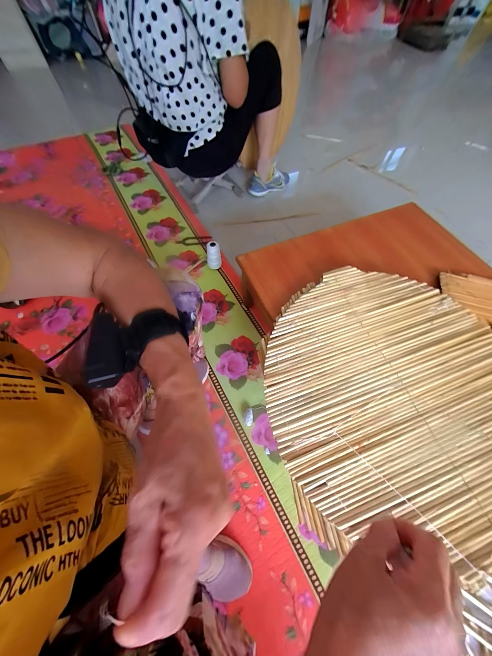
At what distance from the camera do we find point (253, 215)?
1061 mm

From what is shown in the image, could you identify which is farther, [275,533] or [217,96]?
[217,96]

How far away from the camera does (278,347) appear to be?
20.12 inches

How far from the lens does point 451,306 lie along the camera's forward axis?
1.789 feet

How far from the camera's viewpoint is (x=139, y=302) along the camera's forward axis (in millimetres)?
245

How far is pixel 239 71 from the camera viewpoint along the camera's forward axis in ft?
2.100

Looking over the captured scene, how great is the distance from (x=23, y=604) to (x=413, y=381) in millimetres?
612

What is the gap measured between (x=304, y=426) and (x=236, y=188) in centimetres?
105.4

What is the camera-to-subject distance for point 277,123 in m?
0.953

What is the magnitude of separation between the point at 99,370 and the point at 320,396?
401mm

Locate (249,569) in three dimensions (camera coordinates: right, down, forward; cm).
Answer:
(0.7, 53.7, 49.7)

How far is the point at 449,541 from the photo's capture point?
1.161ft

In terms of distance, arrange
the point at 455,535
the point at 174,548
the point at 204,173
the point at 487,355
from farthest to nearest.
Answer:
the point at 204,173 → the point at 487,355 → the point at 455,535 → the point at 174,548

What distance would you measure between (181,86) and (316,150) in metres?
1.012

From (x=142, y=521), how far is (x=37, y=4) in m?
2.112

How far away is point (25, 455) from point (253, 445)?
1.750 feet

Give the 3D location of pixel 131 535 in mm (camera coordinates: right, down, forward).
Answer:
(-74, 134, 144)

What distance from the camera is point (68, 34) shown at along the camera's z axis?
3.504 feet

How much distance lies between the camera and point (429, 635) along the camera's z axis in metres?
0.143

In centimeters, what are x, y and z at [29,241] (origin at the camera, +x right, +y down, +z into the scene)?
(-20.1, -8.0, 20.7)

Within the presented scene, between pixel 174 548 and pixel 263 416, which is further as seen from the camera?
pixel 263 416

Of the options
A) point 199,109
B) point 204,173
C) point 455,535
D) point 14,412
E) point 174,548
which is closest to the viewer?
point 174,548

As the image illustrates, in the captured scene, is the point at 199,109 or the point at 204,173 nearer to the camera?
the point at 199,109
